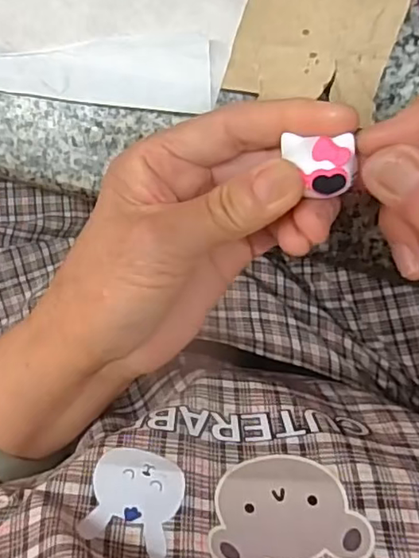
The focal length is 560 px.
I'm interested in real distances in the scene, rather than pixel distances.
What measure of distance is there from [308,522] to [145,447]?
6.0 cm

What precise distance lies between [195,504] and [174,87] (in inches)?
6.76

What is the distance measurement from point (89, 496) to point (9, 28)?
206 millimetres

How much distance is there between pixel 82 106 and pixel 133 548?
7.37 inches

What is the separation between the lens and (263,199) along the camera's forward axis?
0.196m

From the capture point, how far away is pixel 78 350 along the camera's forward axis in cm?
21.0

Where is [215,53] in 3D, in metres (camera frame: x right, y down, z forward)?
(0.002, -0.102, 0.248)

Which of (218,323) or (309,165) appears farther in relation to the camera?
(218,323)

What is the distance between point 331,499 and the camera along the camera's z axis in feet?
0.675

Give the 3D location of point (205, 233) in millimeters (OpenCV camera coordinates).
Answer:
(-2, -17, 198)

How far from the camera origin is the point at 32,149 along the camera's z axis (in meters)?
0.260

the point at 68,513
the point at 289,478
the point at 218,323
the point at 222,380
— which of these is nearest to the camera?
the point at 68,513

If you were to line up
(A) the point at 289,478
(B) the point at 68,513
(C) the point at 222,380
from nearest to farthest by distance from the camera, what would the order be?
1. (B) the point at 68,513
2. (A) the point at 289,478
3. (C) the point at 222,380

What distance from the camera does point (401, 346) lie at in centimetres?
36.0

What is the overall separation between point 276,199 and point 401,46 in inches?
4.67

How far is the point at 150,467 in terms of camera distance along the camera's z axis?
20.6 centimetres

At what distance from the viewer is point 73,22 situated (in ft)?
0.805

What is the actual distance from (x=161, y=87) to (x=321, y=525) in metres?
0.185

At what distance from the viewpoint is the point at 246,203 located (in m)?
0.198

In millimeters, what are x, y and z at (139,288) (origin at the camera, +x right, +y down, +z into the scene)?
(-25, 3, 198)

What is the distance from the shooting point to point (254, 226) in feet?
0.658

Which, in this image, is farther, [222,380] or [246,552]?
[222,380]

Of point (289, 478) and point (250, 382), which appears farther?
point (250, 382)
